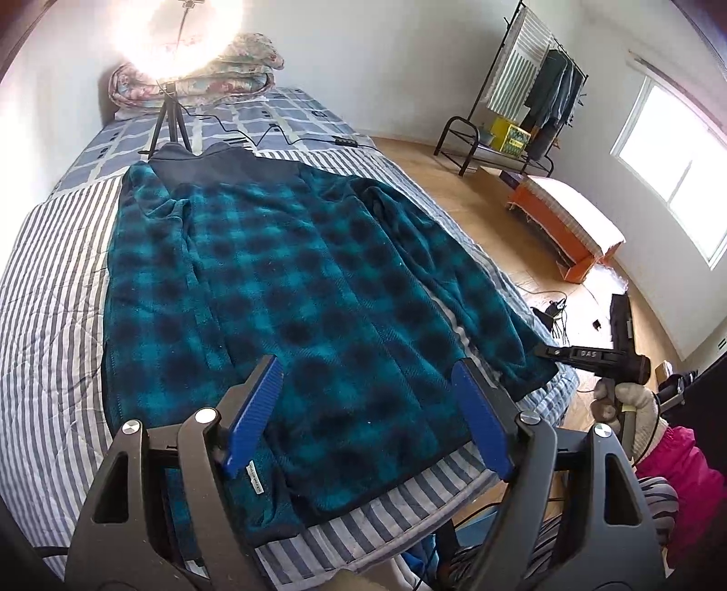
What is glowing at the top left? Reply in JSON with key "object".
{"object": "light on a tripod"}
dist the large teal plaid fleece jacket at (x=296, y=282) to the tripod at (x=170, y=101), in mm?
560 mm
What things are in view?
Plaid garment, bed, folded bedding, lit tripod, clothes rack, window, grippers
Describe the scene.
A teal and navy plaid garment is spread out on a bed with striped covers in a bright room. Dark gripper jaws with blue pads reach in from the bottom, and a gloved hand holds another device at the right. Behind the bed are a clothes rack, an orange box-like item and a window.
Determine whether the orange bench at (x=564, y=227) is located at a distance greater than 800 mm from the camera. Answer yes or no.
yes
